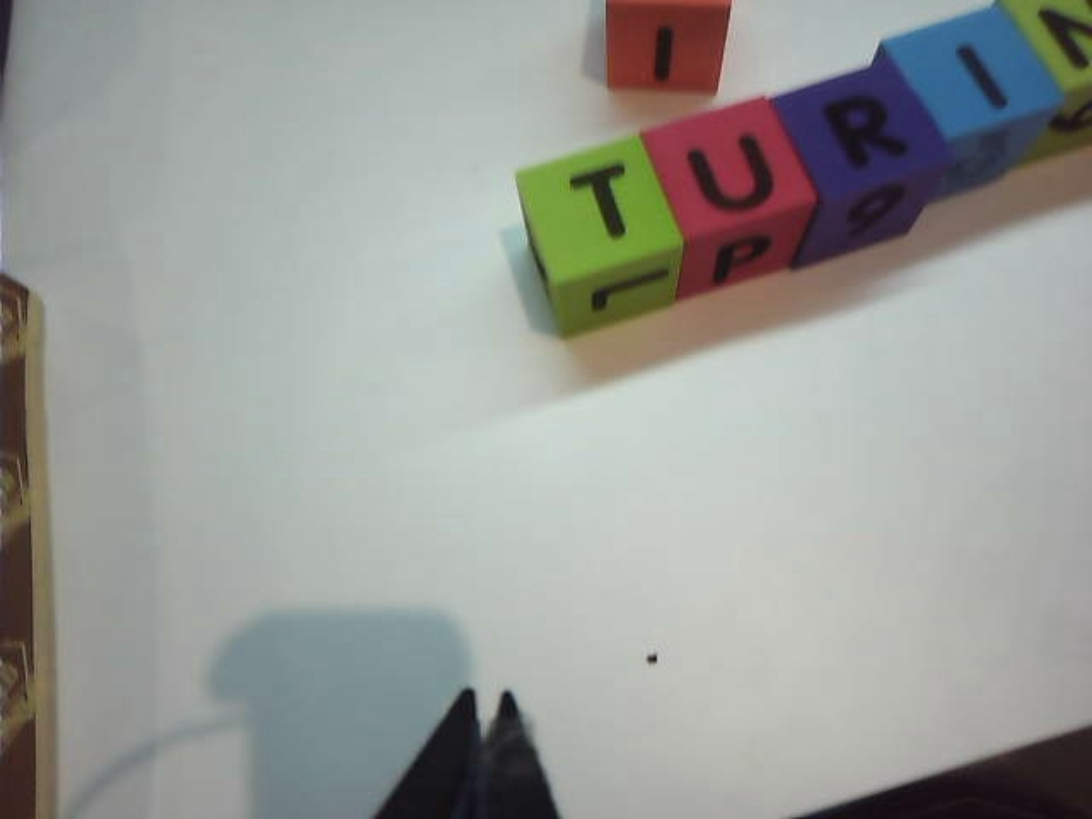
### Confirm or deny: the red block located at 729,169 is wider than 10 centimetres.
No

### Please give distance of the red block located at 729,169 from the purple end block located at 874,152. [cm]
About 5.2 centimetres

